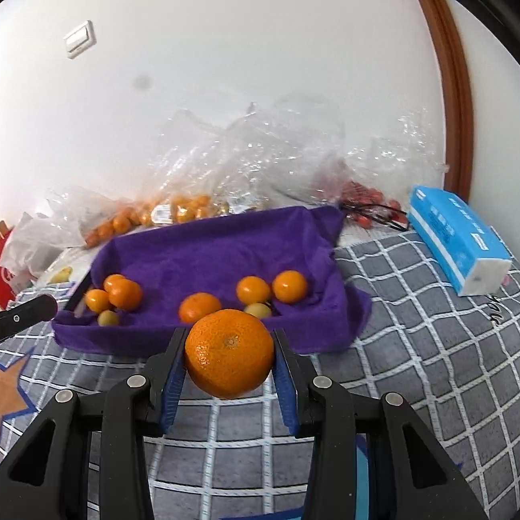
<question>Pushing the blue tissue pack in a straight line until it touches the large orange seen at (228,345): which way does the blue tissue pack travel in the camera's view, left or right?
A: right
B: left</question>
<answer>B</answer>
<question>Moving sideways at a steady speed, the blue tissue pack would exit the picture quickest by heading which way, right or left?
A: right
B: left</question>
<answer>A</answer>
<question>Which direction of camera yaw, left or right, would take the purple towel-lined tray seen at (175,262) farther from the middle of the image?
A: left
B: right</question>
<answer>B</answer>
